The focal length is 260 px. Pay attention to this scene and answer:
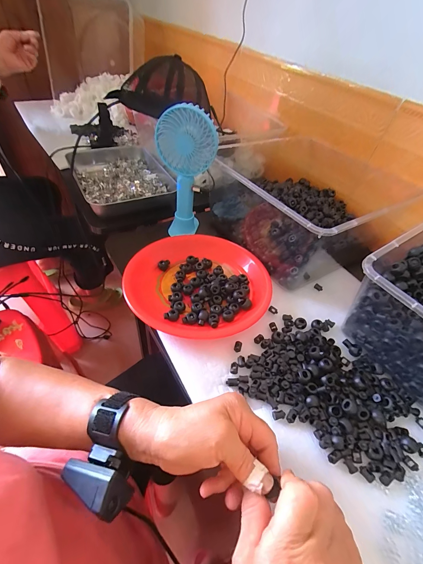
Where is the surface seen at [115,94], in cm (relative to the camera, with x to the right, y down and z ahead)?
(-20.9, -40.6, 56.9)

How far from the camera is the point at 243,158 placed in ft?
2.218

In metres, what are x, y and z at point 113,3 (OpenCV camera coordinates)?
(-0.279, -0.792, 0.746)

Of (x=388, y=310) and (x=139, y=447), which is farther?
(x=388, y=310)

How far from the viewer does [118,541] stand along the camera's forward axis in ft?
0.908

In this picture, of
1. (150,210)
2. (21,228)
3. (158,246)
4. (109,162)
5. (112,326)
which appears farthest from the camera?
(112,326)

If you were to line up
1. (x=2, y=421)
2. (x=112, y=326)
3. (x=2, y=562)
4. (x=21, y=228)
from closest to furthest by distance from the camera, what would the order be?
1. (x=2, y=562)
2. (x=2, y=421)
3. (x=21, y=228)
4. (x=112, y=326)

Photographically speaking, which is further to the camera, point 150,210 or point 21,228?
point 21,228

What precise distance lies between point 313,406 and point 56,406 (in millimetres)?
286

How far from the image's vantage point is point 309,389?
32.9 cm

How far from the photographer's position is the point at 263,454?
0.243 metres

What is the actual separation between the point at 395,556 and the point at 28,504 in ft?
1.064

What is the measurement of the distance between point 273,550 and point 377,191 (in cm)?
58.1

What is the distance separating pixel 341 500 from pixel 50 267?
4.526 ft

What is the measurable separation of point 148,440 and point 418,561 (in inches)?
10.47

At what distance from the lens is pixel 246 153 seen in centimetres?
69.3

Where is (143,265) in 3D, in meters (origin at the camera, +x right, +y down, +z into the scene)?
(-0.114, -0.027, 0.437)

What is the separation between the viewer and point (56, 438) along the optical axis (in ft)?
0.891

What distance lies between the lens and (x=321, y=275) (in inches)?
18.63

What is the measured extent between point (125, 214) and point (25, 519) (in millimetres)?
480

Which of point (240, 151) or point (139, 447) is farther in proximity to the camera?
point (240, 151)

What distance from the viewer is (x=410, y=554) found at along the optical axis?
9.44 inches

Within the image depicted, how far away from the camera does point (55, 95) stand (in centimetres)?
90.3
